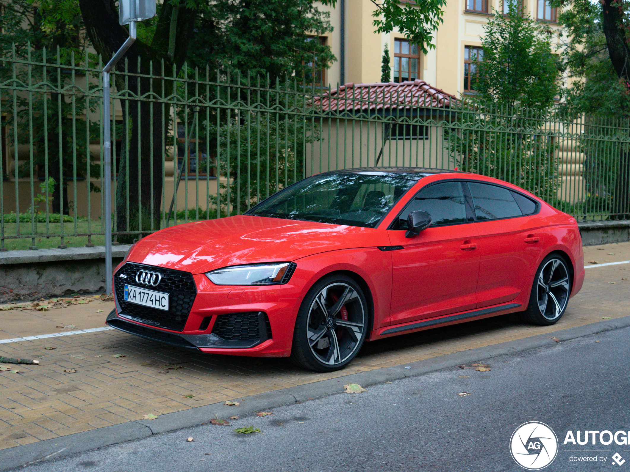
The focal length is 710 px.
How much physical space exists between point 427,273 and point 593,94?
17.0 meters

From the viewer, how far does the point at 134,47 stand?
10422mm

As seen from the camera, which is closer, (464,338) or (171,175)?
(464,338)

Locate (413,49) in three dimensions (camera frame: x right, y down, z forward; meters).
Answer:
(4.33, -8.21, 31.34)

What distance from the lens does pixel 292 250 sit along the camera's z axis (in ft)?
16.8

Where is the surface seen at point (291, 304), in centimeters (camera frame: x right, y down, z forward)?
(-16, 48, 499)

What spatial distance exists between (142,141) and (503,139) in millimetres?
6781

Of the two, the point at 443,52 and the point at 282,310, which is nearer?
the point at 282,310

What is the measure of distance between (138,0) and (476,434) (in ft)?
17.1

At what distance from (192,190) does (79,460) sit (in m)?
9.63

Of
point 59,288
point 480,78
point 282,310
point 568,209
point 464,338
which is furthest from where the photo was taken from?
point 480,78

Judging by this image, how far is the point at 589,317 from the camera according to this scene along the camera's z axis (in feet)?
25.5

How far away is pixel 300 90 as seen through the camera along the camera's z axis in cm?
991

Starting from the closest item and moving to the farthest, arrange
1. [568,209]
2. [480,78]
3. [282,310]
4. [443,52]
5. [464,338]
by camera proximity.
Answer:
[282,310], [464,338], [568,209], [480,78], [443,52]

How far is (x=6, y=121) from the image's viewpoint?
16.5m

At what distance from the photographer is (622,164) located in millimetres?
15776

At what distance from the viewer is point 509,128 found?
13108 mm

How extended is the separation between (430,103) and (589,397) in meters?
7.19

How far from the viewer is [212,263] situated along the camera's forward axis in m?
5.02

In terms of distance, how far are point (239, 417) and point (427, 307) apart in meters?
2.18

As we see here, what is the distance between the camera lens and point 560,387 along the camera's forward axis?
519cm

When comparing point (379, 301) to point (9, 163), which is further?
point (9, 163)

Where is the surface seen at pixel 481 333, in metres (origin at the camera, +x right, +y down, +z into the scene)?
(1.64, 0.96, 7.01)
